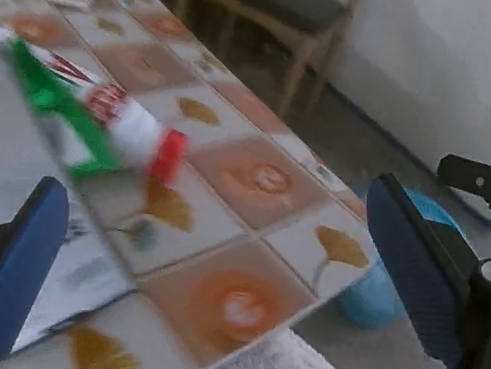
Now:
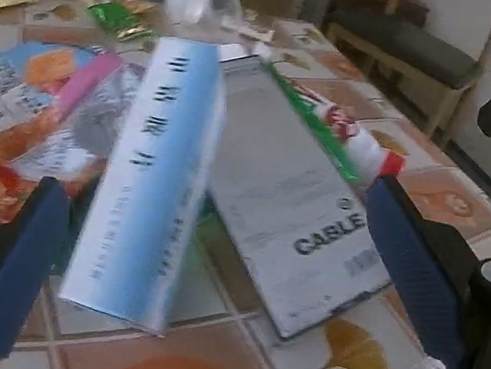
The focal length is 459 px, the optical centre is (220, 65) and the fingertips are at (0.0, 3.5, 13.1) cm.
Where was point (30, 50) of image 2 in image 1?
out of view
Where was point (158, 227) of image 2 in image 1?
out of view
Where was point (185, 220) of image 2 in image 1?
out of view
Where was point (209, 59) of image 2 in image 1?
out of view
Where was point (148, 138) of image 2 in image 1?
out of view
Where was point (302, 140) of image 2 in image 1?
[26, 136]
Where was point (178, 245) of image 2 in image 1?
out of view
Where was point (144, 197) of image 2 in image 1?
out of view
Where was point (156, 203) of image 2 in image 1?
out of view
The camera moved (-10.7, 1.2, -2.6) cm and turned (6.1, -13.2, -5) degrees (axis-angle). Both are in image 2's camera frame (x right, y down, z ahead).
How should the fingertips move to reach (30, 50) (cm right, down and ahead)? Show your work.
In image 1: out of view, so can't triangulate
Depth by eye ≈ 30.9 cm
Right of the camera ≈ -13.7 cm
Down from the camera ≈ -1.0 cm
Offset = (right, down, depth) - fingertips = (-13.7, -1.0, 30.9) - (0.0, 3.5, 13.1) = (-13.7, -4.5, 17.8) cm
Would closing now pinch that exact spot? no
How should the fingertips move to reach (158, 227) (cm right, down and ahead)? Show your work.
In image 1: out of view, so can't triangulate
Depth by eye ≈ 17.0 cm
Right of the camera ≈ -2.4 cm
Down from the camera ≈ 6.3 cm
Offset = (right, down, depth) - fingertips = (-2.4, 6.3, 17.0) - (0.0, 3.5, 13.1) = (-2.4, 2.8, 3.9) cm
Would closing now pinch that exact spot? no
